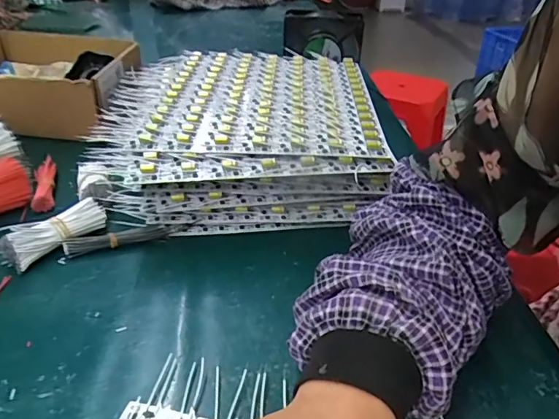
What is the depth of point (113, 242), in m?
0.43
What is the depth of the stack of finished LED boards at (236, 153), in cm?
56.5
